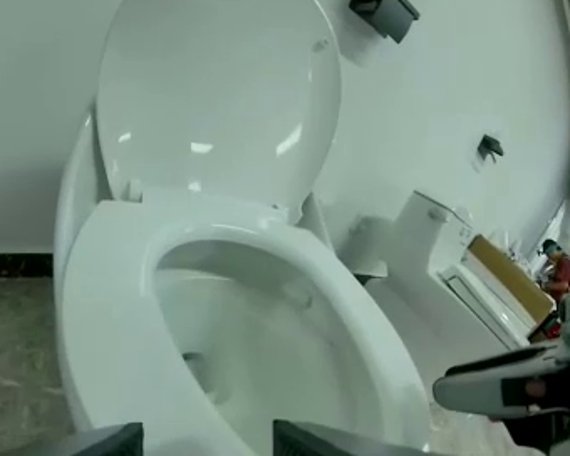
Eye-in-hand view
At which pixel can you see any lid, and how far away, in centimetres?
(x=215, y=77), 34 centimeters

